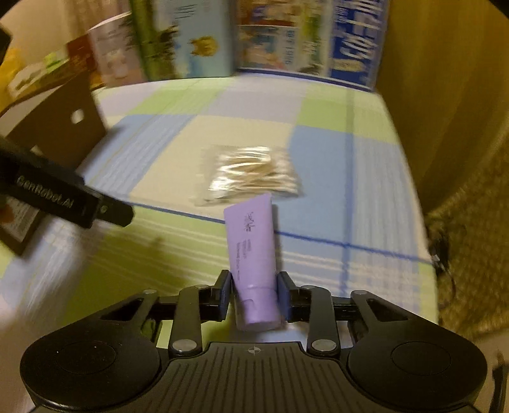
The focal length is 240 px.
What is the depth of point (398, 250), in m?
0.182
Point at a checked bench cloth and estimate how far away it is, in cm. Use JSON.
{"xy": [165, 149], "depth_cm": 27.4}
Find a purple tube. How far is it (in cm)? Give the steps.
Location: (251, 250)
Endpoints: (229, 265), (276, 261)
Size in the image = sqrt((276 - 229)^2 + (265 - 261)^2) = 47 px
Actual size: about 2.8 cm
Depth = focal length * actual size / size in the image = 240 * 2.8 / 47 = 14.3 cm
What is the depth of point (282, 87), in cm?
37.5
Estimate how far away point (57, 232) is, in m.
0.200
